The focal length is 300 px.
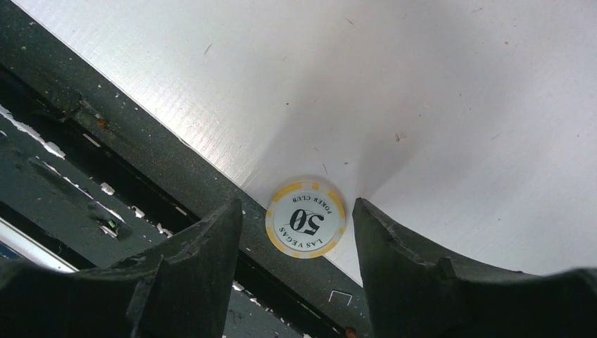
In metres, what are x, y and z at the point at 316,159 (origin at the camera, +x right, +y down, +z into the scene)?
(0.007, -0.005, 0.146)

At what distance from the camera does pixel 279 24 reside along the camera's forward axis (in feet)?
0.43

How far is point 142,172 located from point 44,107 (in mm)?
57

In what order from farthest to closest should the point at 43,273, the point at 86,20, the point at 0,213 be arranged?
the point at 0,213 > the point at 86,20 > the point at 43,273

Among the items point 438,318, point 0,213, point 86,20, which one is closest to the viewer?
point 438,318

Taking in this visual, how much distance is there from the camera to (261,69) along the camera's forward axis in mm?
136

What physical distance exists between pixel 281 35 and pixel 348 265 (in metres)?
0.12

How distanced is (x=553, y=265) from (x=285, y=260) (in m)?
0.15

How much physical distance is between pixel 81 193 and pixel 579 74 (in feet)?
0.79

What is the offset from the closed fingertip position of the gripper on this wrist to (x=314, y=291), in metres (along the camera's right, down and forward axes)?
(0.010, 0.057, 0.034)

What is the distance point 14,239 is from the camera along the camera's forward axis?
15.2cm

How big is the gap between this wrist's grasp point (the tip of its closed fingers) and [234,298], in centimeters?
6.4

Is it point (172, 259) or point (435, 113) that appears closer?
point (172, 259)

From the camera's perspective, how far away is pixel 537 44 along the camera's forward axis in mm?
135

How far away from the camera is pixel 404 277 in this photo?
0.263ft

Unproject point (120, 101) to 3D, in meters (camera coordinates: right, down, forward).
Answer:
(-0.093, -0.035, 0.155)

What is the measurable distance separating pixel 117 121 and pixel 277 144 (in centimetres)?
8.7

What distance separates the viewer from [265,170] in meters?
0.15

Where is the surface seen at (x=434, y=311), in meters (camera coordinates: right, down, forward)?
(0.028, 0.030, 0.063)

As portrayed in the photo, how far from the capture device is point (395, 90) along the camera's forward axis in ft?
0.46

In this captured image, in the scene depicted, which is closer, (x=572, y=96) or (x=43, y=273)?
(x=43, y=273)

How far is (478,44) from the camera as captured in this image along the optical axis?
134mm

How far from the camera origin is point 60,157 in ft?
0.47

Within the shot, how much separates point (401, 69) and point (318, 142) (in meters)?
0.05

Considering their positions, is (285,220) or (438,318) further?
(285,220)

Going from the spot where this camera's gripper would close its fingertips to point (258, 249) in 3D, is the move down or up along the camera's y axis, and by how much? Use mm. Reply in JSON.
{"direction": "down", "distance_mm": 30}

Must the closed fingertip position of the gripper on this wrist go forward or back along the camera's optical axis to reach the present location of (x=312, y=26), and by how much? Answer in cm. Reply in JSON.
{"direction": "back", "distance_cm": 1.8}
